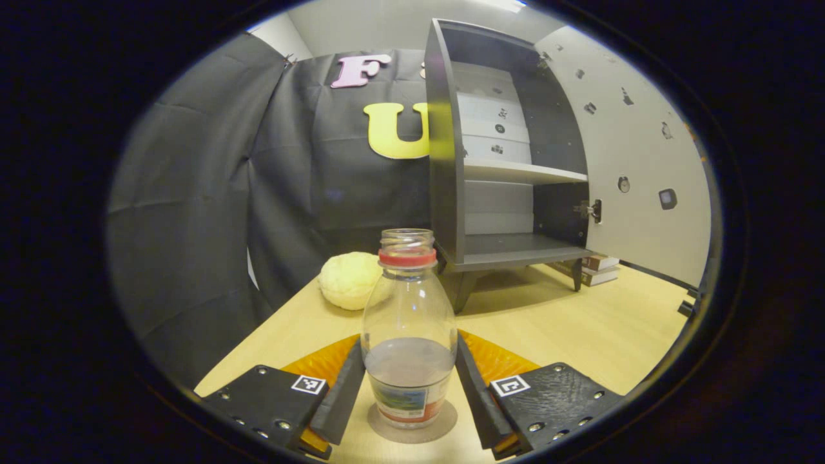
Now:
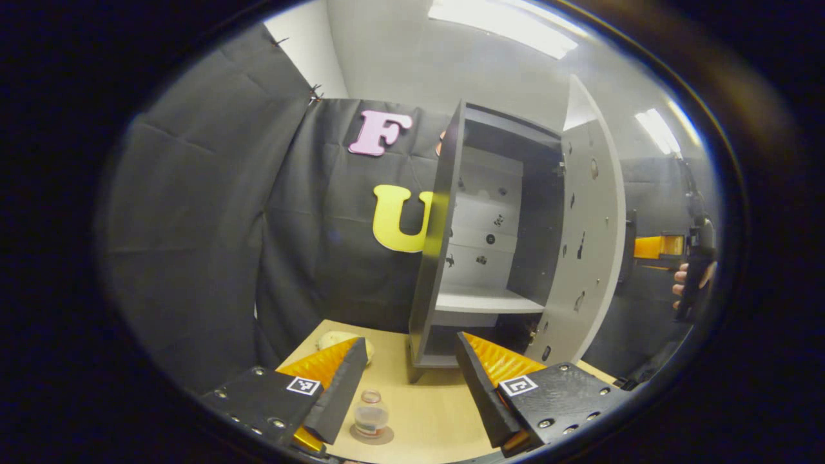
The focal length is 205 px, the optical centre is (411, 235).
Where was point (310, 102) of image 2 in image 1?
[285, 66]
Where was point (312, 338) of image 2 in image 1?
[314, 281]
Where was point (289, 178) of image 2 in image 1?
[274, 120]
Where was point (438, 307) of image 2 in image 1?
[467, 164]
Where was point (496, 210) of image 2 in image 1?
[497, 105]
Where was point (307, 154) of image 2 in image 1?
[289, 97]
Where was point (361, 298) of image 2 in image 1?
[369, 224]
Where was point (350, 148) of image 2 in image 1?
[333, 85]
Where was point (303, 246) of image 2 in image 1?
[294, 178]
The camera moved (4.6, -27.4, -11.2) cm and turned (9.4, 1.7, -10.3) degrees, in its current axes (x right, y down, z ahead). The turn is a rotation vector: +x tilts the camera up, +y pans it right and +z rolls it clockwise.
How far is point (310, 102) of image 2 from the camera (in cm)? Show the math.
Same point in image 1: (285, 66)
Lens distortion: too large to triangulate
Depth ≈ 87.0 cm
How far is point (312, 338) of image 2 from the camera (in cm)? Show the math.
Same point in image 1: (314, 281)
Lens distortion: too large to triangulate
Depth ≈ 65.8 cm
